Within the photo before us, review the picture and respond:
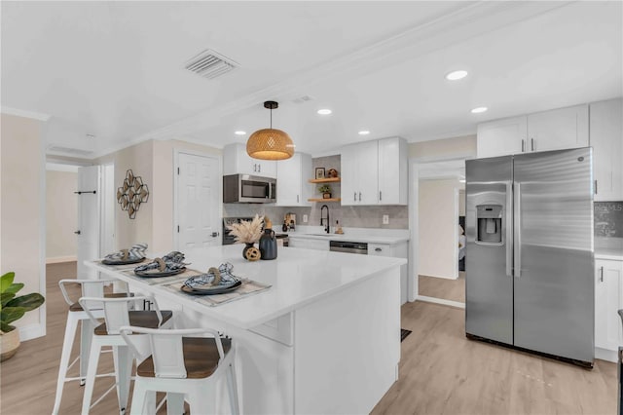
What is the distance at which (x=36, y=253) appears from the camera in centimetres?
317

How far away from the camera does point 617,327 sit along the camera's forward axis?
2551mm

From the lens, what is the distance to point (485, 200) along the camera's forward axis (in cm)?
296

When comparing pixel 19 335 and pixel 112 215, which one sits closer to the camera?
pixel 19 335

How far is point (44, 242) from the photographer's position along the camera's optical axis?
326cm

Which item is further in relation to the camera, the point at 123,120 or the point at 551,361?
the point at 123,120

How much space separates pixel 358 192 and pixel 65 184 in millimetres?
7691

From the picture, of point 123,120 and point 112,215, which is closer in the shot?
point 123,120

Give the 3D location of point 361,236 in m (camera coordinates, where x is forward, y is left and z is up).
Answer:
(4.71, -0.78, -0.45)

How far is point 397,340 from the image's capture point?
2260 millimetres

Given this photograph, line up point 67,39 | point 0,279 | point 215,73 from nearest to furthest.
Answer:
point 67,39, point 215,73, point 0,279

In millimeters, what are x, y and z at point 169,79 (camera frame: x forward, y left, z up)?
(2326, 1092, 987)

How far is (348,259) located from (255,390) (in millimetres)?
1072

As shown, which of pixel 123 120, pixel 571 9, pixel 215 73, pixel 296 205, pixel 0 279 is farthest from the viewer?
pixel 296 205

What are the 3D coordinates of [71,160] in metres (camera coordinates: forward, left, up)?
(5.31, 4.23, 0.83)

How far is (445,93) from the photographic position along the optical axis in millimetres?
2545

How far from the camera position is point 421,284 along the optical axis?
5113 mm

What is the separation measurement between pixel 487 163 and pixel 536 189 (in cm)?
48

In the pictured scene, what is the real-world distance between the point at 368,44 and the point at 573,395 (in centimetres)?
281

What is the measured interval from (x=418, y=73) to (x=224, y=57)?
1.37 metres

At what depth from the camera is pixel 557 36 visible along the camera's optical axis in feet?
5.67

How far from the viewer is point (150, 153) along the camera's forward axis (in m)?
4.00

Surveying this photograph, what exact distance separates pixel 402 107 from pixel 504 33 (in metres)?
1.24
